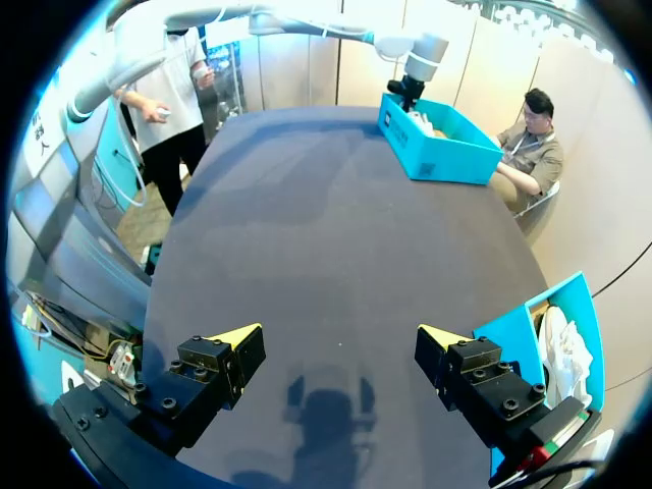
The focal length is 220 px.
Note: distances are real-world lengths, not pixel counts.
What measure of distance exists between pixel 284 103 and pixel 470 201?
2.05m

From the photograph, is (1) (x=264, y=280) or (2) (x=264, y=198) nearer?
(1) (x=264, y=280)

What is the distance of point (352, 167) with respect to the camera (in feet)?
1.81

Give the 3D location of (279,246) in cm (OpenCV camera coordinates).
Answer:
(-11.8, -0.9, 40.5)

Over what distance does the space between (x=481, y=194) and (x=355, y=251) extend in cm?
46.6

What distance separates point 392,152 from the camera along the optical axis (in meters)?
0.61

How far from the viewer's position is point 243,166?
0.54 meters

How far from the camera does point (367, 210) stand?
46.7 centimetres

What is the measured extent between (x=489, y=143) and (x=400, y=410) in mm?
745

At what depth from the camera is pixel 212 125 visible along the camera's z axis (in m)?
1.74

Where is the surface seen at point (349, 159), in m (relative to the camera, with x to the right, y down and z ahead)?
(0.027, -0.260, 0.575)

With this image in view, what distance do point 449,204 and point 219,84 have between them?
2312mm

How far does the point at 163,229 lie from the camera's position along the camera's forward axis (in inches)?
52.68

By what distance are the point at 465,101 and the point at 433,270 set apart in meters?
2.59

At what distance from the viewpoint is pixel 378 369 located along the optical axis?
29.3cm

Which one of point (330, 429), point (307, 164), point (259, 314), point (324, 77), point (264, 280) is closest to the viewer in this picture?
point (330, 429)

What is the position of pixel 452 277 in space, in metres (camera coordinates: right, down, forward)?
(0.224, 0.054, 0.385)

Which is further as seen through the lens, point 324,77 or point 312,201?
point 324,77

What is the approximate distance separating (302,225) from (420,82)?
1.928 feet

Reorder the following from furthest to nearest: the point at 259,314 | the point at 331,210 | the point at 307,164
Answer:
the point at 307,164, the point at 331,210, the point at 259,314

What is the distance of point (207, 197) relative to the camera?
1.554 feet

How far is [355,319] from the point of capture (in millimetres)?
336

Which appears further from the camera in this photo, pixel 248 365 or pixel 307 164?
pixel 307 164
